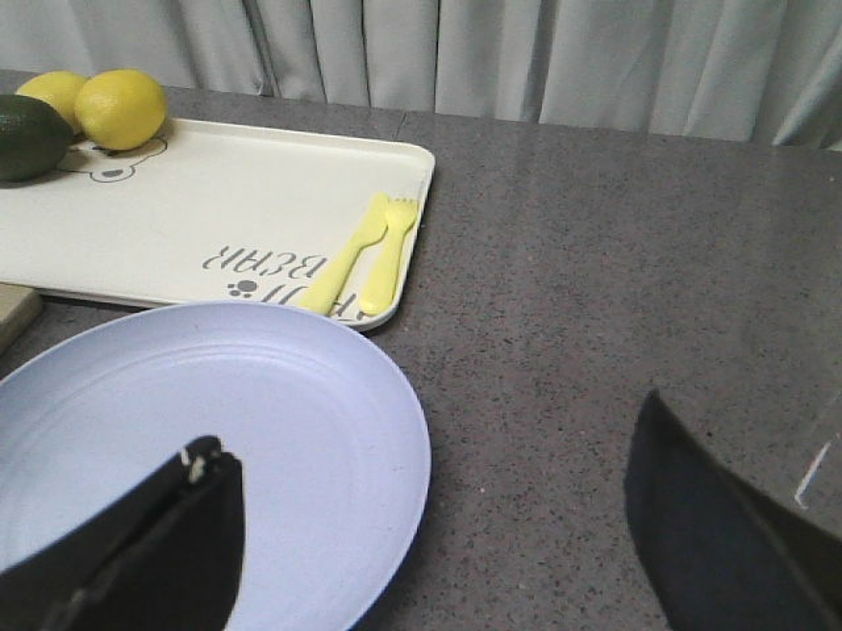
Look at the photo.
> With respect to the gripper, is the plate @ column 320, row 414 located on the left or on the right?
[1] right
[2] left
2
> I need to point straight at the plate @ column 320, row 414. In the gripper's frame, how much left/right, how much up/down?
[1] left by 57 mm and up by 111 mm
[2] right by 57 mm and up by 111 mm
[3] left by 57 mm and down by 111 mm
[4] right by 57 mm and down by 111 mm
3
